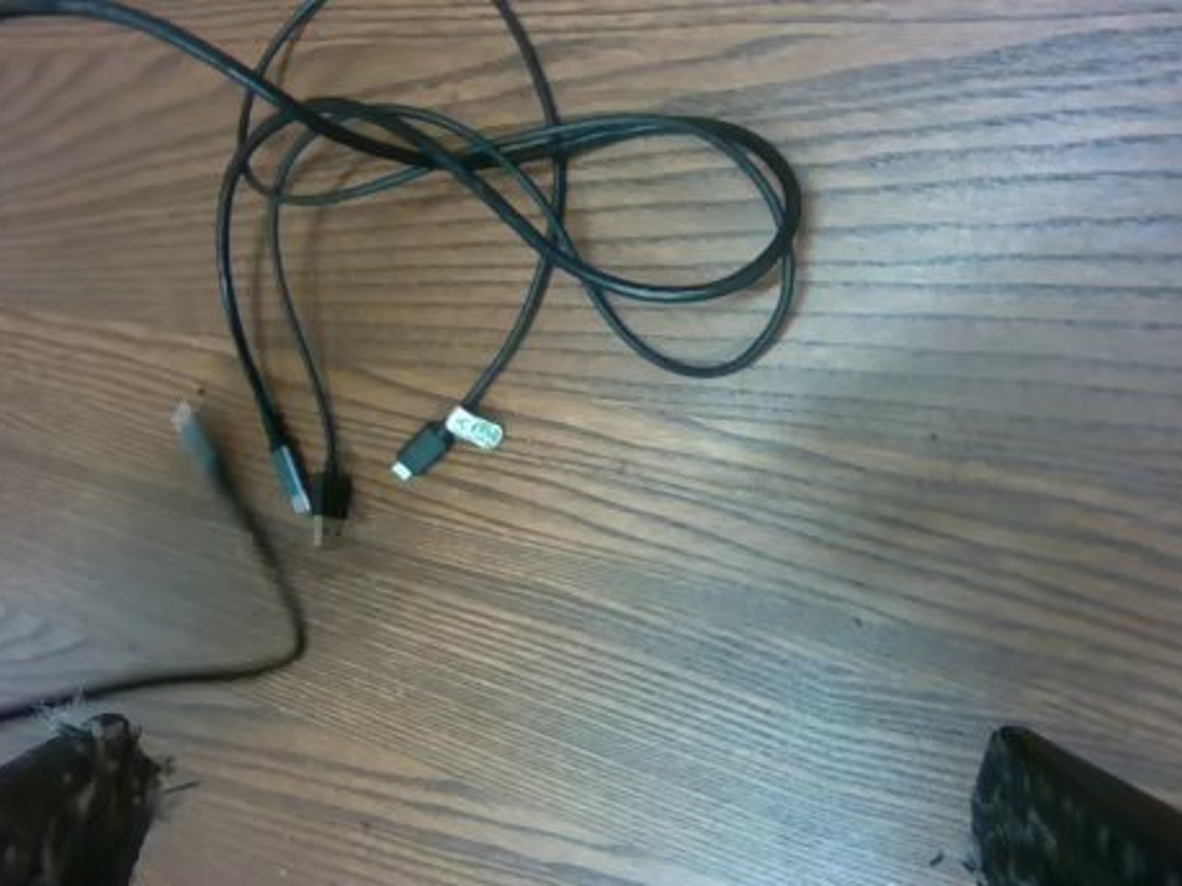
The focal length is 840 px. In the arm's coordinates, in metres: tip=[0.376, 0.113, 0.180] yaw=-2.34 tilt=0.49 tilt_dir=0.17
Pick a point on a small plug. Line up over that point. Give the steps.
Small plug: at (423, 449)
Spot straight below the gripper: (810, 490)
Error right in the image ≈ -0.143 m
Error up in the image ≈ 0.005 m
Image right, in the arm's axes = (cos(yaw), sin(yaw)) = (cos(-2.34), sin(-2.34)) = (-0.696, -0.718)
Image up, in the arm's axes = (-sin(yaw), cos(yaw)) = (0.718, -0.696)
Move = error right × image right + error up × image up = -0.143 × (-0.696, -0.718) + 0.005 × (0.718, -0.696) = (0.103, 0.099) m
Target = tip + move = (0.376, 0.113) + (0.103, 0.099) = (0.479, 0.212) m
Length of the move = √(0.103² + 0.099²) = 0.143 m
Lined up already (within 0.02 m)? 0.143 ≥ 0.02, so no
